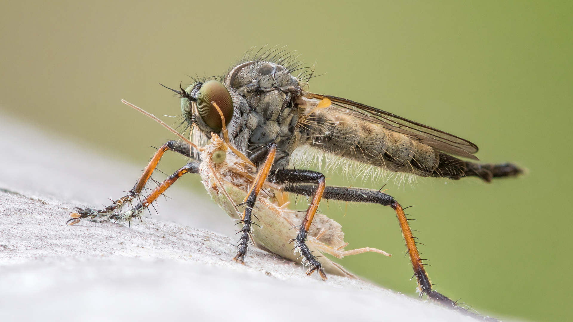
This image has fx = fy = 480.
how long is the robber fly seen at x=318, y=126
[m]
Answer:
about 0.016 metres
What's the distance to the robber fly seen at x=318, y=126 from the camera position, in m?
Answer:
about 0.024 metres
